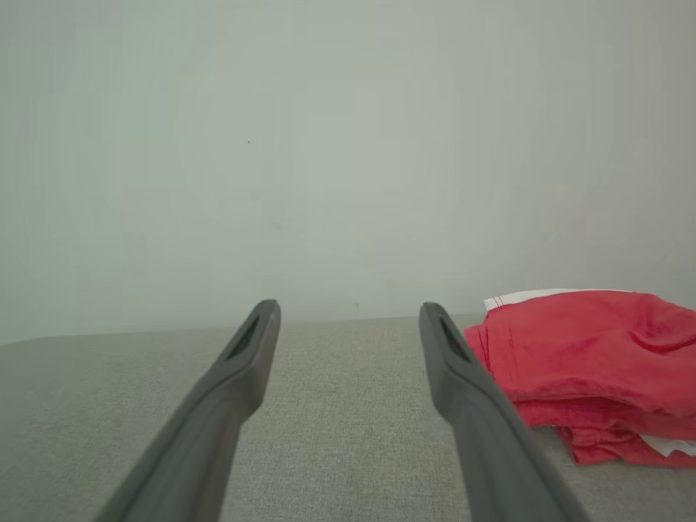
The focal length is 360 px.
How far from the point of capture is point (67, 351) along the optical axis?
0.486 meters

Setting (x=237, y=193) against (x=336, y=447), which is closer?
(x=336, y=447)

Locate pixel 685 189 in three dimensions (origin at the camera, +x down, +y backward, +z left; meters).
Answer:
(-0.107, -0.512, -0.506)

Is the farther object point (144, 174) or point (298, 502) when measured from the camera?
point (144, 174)

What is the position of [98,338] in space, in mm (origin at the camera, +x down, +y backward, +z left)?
(112, -515, 363)

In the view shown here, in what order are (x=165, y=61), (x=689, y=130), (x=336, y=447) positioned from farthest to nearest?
1. (x=165, y=61)
2. (x=689, y=130)
3. (x=336, y=447)

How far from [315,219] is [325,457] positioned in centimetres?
43.6

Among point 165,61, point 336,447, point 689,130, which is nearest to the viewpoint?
point 336,447

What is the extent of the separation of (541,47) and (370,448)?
0.539 metres

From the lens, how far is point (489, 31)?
479 millimetres

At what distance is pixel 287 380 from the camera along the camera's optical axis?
334mm

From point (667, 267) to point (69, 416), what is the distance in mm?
827

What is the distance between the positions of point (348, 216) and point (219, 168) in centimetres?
23.9

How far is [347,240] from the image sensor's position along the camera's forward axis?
633 mm

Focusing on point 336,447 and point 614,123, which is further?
point 614,123

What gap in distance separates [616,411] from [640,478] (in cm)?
4.6

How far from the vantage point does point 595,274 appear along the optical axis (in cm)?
58.8

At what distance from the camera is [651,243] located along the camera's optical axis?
1.821 ft

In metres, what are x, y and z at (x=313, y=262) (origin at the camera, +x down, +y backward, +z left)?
(0.004, -0.659, 0.064)

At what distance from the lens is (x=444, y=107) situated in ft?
1.727

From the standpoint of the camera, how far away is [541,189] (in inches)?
21.69

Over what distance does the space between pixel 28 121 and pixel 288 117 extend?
493 millimetres

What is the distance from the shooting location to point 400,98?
0.533 m
